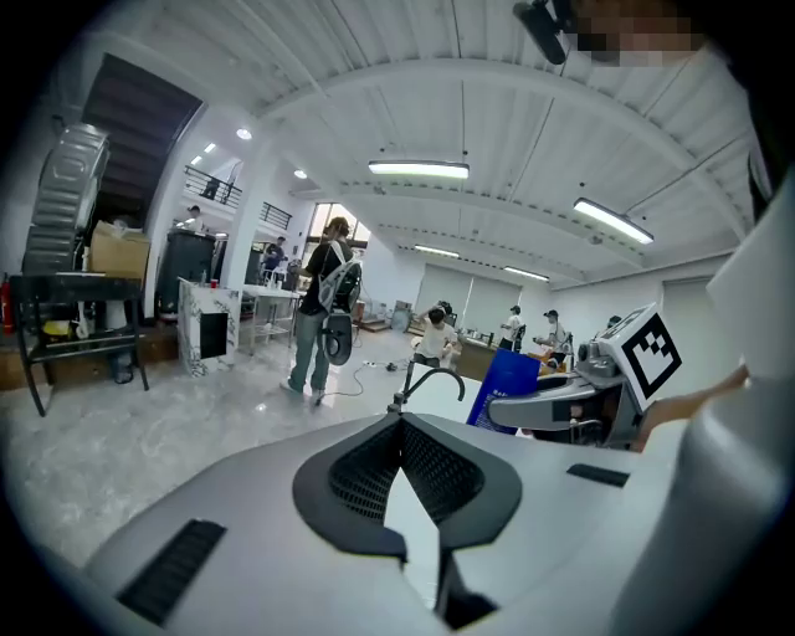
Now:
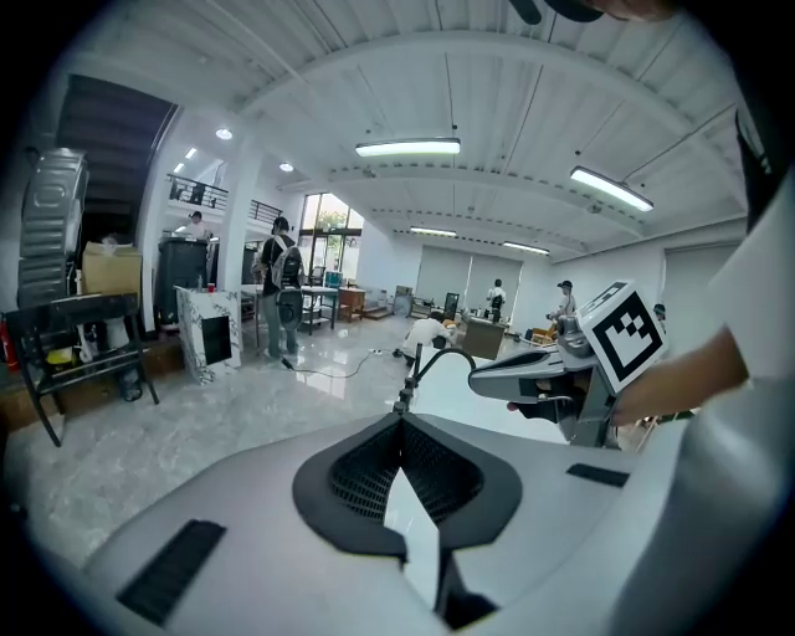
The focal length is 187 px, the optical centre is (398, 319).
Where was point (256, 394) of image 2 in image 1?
[246, 394]
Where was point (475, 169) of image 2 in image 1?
[481, 194]
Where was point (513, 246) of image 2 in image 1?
[514, 271]
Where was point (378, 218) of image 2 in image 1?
[384, 233]
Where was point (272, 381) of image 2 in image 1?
[263, 383]
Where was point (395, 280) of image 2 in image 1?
[396, 294]
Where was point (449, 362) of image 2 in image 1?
[439, 381]
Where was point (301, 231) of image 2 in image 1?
[308, 238]
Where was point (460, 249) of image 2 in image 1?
[461, 270]
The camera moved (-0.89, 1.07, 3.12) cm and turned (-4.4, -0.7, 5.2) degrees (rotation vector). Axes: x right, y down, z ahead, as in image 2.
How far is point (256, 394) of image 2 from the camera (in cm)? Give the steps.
Match in image 1: (246, 394)
Lens distortion: too large to triangulate
Estimated depth ~ 131.9 cm
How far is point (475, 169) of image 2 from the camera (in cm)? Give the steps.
Match in image 1: (481, 194)
Lens distortion: too large to triangulate
Estimated depth ~ 216.3 cm
